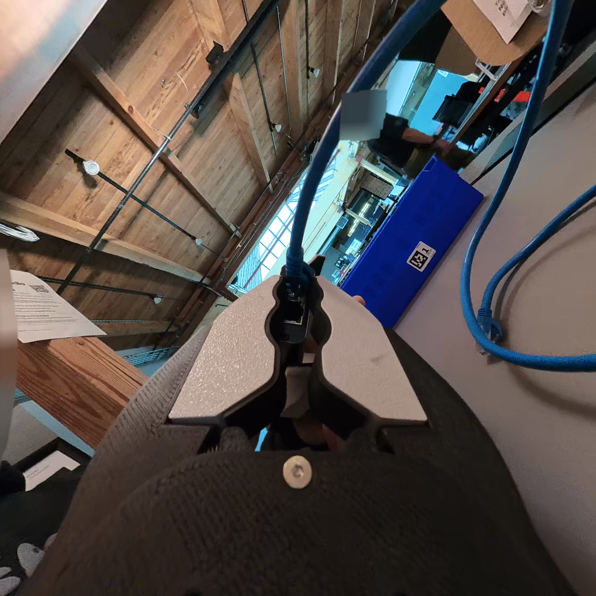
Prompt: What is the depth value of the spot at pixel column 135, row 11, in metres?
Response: Close to 2.068 m.

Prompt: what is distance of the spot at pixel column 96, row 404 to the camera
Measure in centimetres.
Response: That's 73.0 cm.

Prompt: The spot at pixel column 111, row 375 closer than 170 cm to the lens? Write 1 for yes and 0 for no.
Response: 1

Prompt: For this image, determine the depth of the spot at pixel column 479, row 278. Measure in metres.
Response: Maybe 0.251 m.

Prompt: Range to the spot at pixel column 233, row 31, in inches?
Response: Somewhere near 115.1 in.

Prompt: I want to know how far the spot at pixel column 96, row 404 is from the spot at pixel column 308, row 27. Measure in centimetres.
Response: Somewhere around 563.0 cm.

